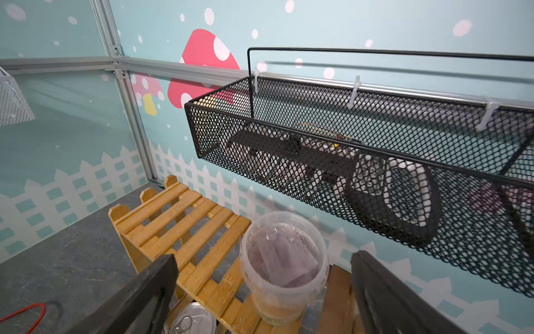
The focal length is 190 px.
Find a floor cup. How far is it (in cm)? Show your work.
Pixel: (282, 249)
Edge pixels: (245, 282), (325, 247)
Size in pixels = √((325 − 245)² + (282 − 247)²) = 87 px
Real size ≈ 6.6 cm
Depth = focal length × real size ÷ size in pixels = 190 × 6.6 ÷ 87 = 14.4 cm
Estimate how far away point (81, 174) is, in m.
0.610
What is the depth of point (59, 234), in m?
0.547
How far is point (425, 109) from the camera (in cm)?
23.8
